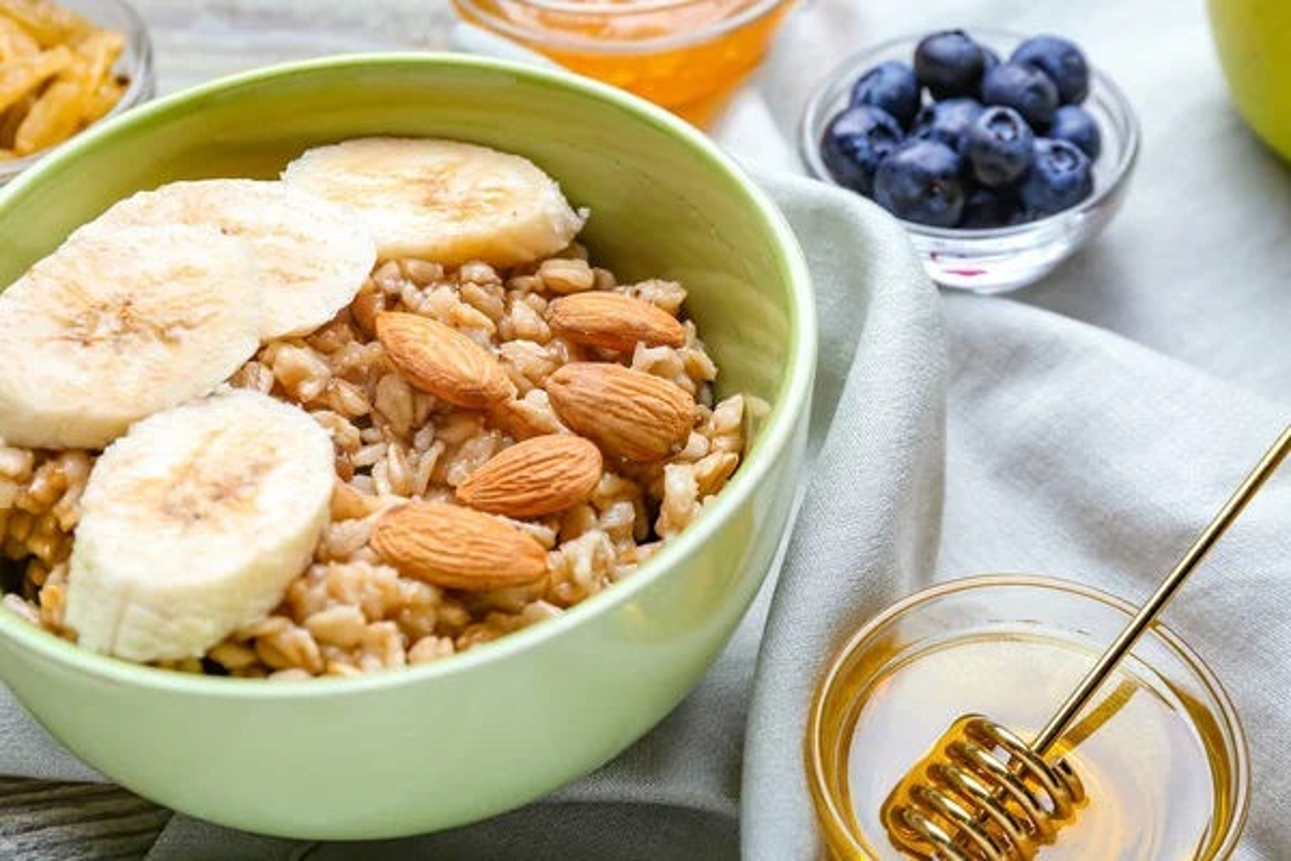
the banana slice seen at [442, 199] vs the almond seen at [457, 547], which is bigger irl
banana slice

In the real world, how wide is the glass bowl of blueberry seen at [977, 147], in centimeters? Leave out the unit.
5.6

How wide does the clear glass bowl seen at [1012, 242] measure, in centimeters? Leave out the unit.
5.3

